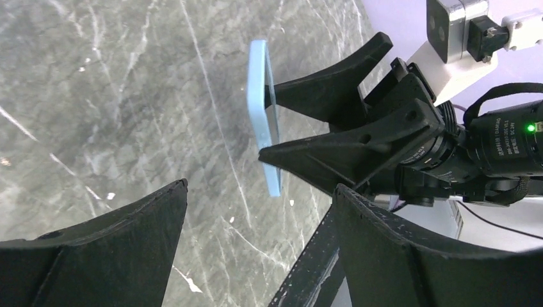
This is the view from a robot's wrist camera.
Q1. Tell me how far it is between point x=413, y=257 and point x=437, y=272. Measure in centimetres.
A1. 1.0 centimeters.

Q2. Work out how far point x=446, y=158 is from the camera's viewpoint.
A) 34.6 centimeters
B) 23.8 centimeters
A2. B

Q3. Give me the depth of point x=82, y=246.
A) 6.7 centimeters
B) 13.1 centimeters
C) 1.7 centimeters
D) 3.4 centimeters
A3. A

Q4. I'd like to know which is nearer the camera: point x=280, y=201 or point x=437, y=272.
A) point x=437, y=272
B) point x=280, y=201
A4. A

Q5. depth from camera for point x=42, y=83
A) 42.7 centimeters
B) 13.0 centimeters
C) 23.5 centimeters
D) 7.2 centimeters
A5. C

Q6. what is distance of point x=413, y=257 to the camera
A) 18.3 centimeters
B) 6.5 centimeters
C) 10.9 centimeters
D) 30.7 centimeters
A6. B

